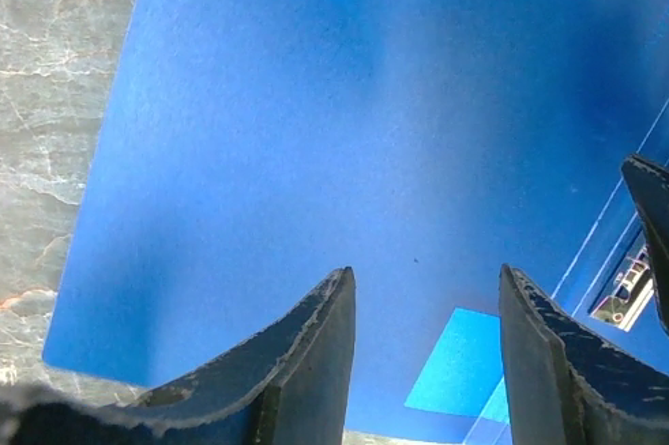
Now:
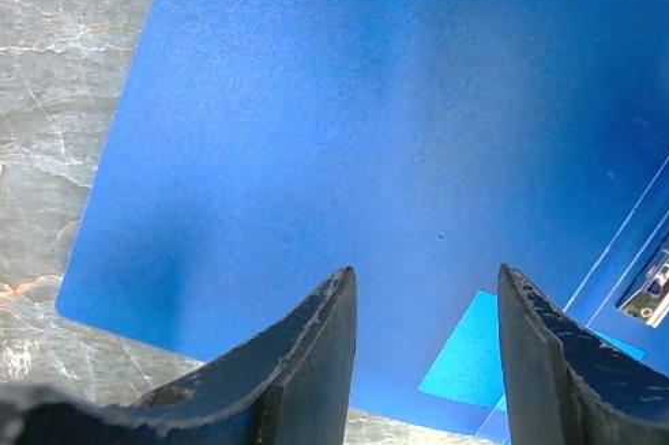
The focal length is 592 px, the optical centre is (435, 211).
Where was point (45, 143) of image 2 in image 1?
[32, 162]
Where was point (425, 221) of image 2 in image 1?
[398, 231]
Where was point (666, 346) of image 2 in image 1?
[642, 348]
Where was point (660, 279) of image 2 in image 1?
[627, 285]
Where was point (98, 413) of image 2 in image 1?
on the gripper
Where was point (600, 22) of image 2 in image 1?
[557, 42]
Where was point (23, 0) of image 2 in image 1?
[11, 27]
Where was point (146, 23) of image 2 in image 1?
[128, 48]
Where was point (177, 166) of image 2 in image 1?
[159, 183]
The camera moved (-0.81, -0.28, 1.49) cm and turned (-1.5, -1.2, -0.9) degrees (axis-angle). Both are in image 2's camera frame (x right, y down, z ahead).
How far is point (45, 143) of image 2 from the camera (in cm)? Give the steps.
Same point in image 1: (32, 162)
Lens distortion: small
Corrected for the turn = (32, 162) rotated by (1.5, 1.2, 0.9) degrees = (50, 141)
Shift in x = 50 − 45 = 5 px, too small to triangulate
Depth by eye ≈ 26.5 cm
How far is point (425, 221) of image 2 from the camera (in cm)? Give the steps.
Same point in image 1: (398, 231)
Lens distortion: small
Corrected for the turn = (398, 231) rotated by (1.5, 1.2, 0.9) degrees = (410, 215)
Shift in x = 410 − 425 = -15 px
Pixels from centre = 410 − 435 = -25 px
Depth = (focal length × move right − pixels from centre × move ahead) ÷ shift = (592 × (-0.81) − (-25) × 1.49) ÷ (-15) = (-479.52 − (-37.25)) ÷ (-15) = -442.27 ÷ (-15) = 29.5 cm
